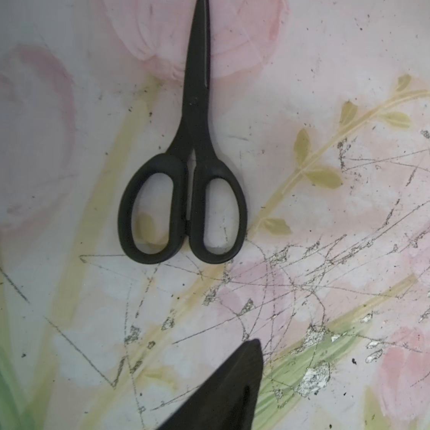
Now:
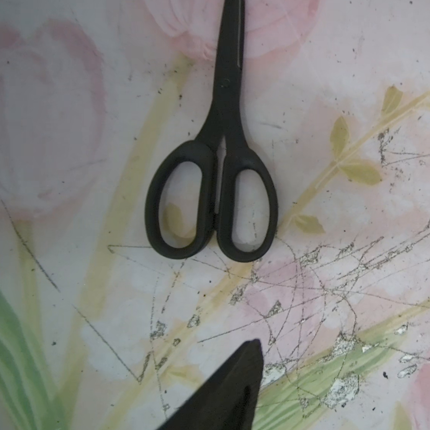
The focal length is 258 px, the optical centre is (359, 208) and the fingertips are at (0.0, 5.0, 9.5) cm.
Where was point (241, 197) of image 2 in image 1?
[211, 204]
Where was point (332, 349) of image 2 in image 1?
[303, 340]
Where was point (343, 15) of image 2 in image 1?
[301, 40]
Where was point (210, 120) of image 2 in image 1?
[180, 134]
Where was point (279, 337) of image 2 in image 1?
[252, 333]
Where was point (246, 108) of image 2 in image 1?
[214, 123]
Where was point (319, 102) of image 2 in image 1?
[282, 116]
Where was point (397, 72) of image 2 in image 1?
[352, 88]
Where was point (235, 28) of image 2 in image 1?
[201, 51]
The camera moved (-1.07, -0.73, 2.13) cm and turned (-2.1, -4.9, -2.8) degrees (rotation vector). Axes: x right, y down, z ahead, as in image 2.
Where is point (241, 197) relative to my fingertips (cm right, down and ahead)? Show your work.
Same point in image 1: (211, 204)
Lens distortion: small
Corrected for the turn = (211, 204) rotated by (2.1, 4.9, 2.8) degrees = (239, 189)
Shift in y = 189 - 197 = -8 px, too small to triangulate
Depth by eye ≈ 16.3 cm
Right of the camera = (x - centre x) · depth / focal length = (241 - 359) · 16.3 / 258 = -7.5 cm
Down from the camera = (y - centre y) · depth / focal length = (197 - 208) · 16.3 / 258 = -0.7 cm
From the fingertips = (right, down, depth) - fingertips = (-7.5, -0.7, 16.3) - (0.0, 5.0, 9.5) = (-7.5, -5.7, 6.8) cm
If I closed now, would that point be between the fingertips? no
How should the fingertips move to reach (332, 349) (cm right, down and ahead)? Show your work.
Same point in image 1: (303, 340)
Lens distortion: small
Corrected for the turn = (303, 340) rotated by (2.1, 4.9, 2.8) degrees = (321, 324)
Shift in y = 324 - 349 = -25 px
Pixels from centre = 324 - 208 = 116 px
Depth = (focal length · move down - pixels from centre · move ahead) / shift = (258 · (-0.73) - 116 · 2.13) / (-25) = (-188.34 - 247.08) / (-25) = -435.42 / (-25) = 17.4 cm
Right of the camera ≈ -1.8 cm
Down from the camera ≈ 8.9 cm
From the fingertips = (right, down, depth) - fingertips = (-1.8, 8.9, 17.4) - (0.0, 5.0, 9.5) = (-1.8, 3.9, 7.9) cm
If I closed now, would that point be between the fingertips? no
